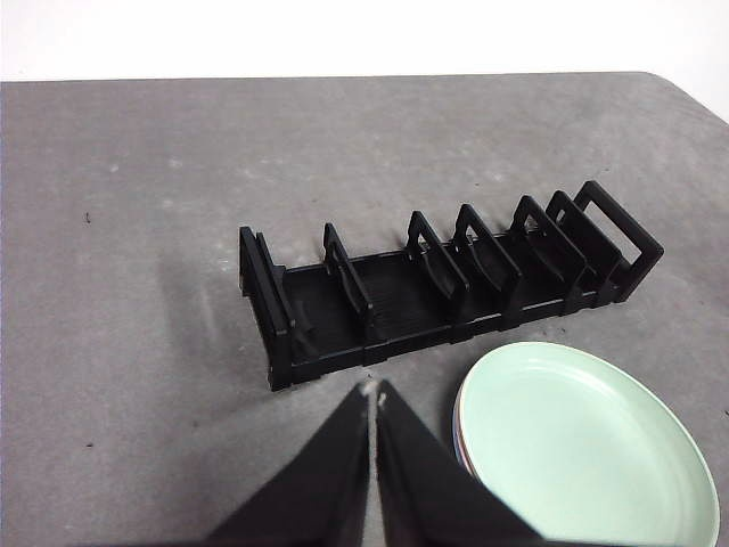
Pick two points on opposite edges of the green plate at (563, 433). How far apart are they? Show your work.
Actual size ≈ 20.2 cm
Edges: (453, 434), (698, 450)
Size in pixels = √((698 - 453)² + (450 - 434)²) = 246 px
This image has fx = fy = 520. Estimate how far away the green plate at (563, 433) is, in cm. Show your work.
Distance from the camera = focal length × actual size / size in pixels = 520 × 20.2 / 246 = 42.7 cm
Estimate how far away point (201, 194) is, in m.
0.578
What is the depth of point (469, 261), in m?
0.547
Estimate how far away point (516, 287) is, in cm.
47.7
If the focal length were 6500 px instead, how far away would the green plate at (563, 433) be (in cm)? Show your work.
Distance from the camera = focal length × actual size / size in pixels = 6500 × 20.2 / 246 = 533.7 cm
